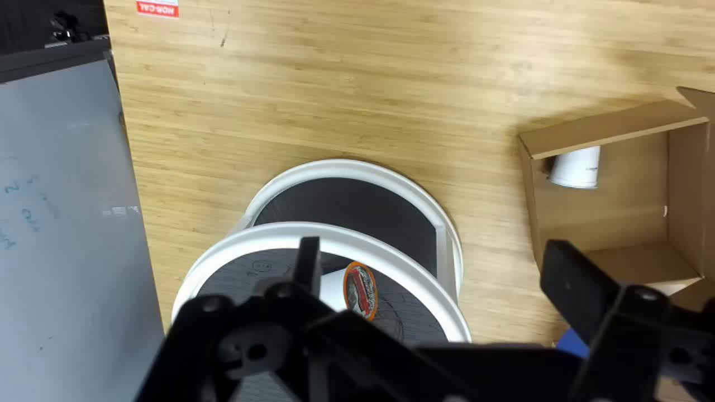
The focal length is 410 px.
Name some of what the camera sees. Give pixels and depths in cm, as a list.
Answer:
- white pod (576, 168): 40.9 cm

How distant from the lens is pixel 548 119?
0.435 meters

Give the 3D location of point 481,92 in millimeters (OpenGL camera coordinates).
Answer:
(131, 117, -435)

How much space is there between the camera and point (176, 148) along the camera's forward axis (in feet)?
1.740

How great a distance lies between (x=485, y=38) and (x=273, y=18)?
22.2 cm

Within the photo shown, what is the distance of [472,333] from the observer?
58.3 centimetres

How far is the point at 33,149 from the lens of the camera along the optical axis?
916mm

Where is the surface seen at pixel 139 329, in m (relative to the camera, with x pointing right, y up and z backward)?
(-0.648, -0.378, -1.220)

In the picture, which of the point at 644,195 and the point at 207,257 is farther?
the point at 644,195

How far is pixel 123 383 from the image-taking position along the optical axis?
115.4 centimetres

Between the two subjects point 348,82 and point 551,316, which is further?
point 551,316

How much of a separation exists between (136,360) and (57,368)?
0.856ft

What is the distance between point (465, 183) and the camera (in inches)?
19.05

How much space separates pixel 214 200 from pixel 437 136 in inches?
12.12

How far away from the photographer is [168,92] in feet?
1.636

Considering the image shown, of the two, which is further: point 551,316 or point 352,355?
point 551,316

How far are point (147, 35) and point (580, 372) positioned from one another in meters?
0.537

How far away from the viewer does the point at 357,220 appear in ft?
1.625
